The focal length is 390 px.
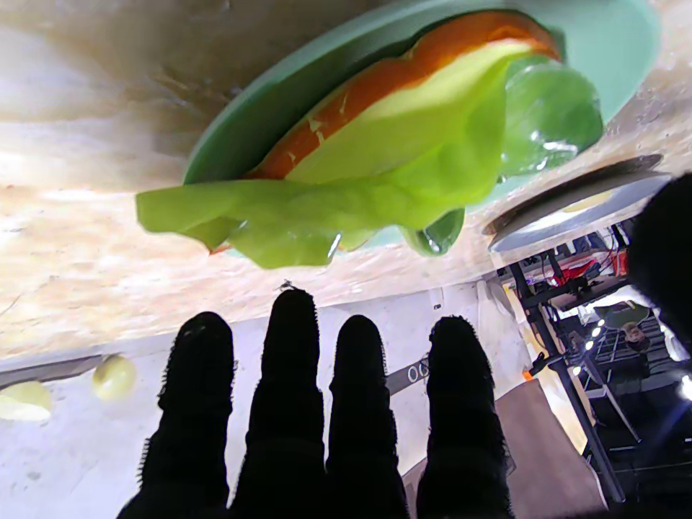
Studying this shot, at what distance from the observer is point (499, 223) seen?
41.8 cm

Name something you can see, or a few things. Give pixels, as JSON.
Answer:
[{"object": "lettuce", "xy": [390, 169]}]

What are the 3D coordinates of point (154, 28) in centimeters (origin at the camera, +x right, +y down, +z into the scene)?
(-4.4, -5.4, 9.4)

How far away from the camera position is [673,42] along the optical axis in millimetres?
161

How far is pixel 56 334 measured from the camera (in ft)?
1.11

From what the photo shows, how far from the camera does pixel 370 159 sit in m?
0.13

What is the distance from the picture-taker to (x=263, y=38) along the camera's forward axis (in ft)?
0.34

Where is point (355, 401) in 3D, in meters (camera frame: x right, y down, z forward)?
(0.003, 0.037, 0.103)

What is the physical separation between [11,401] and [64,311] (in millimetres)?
146

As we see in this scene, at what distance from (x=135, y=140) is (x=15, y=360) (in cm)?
34.0

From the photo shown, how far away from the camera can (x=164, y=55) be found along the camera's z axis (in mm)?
102

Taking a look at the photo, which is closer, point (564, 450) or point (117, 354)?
point (117, 354)

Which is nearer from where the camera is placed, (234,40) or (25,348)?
(234,40)

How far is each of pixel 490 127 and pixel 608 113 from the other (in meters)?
0.09

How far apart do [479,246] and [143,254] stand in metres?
0.42

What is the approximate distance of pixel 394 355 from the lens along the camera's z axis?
0.74m

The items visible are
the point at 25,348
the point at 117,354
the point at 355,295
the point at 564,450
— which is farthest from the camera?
the point at 564,450

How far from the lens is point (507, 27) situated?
0.327ft
